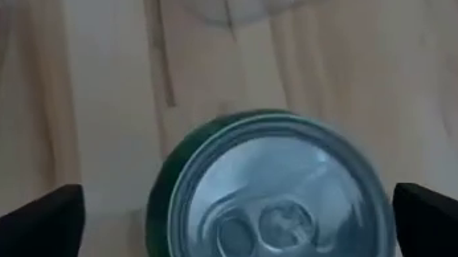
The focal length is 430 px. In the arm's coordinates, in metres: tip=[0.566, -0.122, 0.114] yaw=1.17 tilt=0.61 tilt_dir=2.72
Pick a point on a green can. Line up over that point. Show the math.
Green can: at (270, 231)
Where the gripper would land: (230, 202)
Gap right in the picture: about 0.010 m
Gap up in the picture: about -0.008 m
Picture right, in the arm's axes = (cos(yaw), sin(yaw)) = (cos(1.17), sin(1.17)) = (0.390, 0.921)
Picture up, in the arm's axes = (-sin(yaw), cos(yaw)) = (-0.921, 0.390)
Move = gap right * picture right + gap up * picture up = 0.010 * (0.390, 0.921) + (-0.008) * (-0.921, 0.390) = (0.011, 0.006) m
New position = tip + move = (0.566, -0.122) + (0.011, 0.006) = (0.577, -0.116) m
Length of the move = sqrt(0.011^2 + 0.006^2) = 0.013 m
Lined up to begin with (within 0.02 m)? 0.013 < 0.02, so yes
